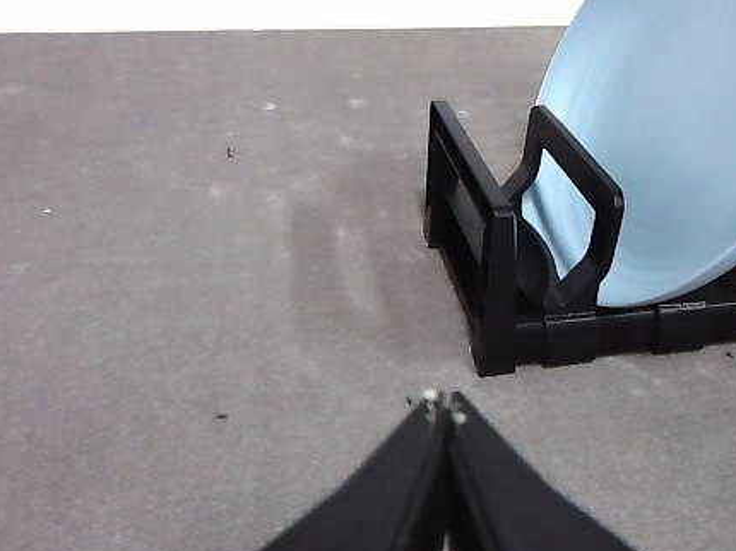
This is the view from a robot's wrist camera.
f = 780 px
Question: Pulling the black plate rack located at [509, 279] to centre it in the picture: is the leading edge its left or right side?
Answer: left

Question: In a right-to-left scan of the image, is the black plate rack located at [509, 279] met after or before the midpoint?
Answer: before

